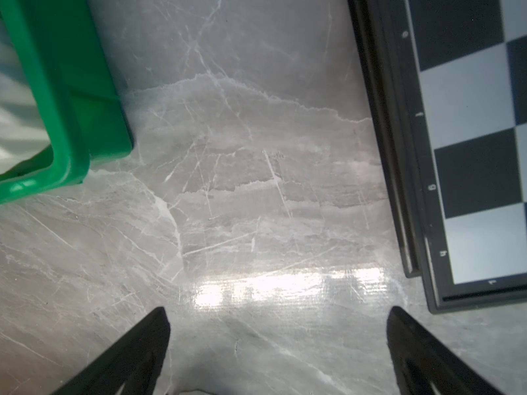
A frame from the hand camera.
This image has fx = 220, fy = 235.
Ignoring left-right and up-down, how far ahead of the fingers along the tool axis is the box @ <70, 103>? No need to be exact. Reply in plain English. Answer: About 7 cm, forward only.
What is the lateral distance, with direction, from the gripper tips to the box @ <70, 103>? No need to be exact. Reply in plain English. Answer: About 12 cm to the left, I think.
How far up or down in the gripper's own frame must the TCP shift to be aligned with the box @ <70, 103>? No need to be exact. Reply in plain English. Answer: You'd move 7 cm up.
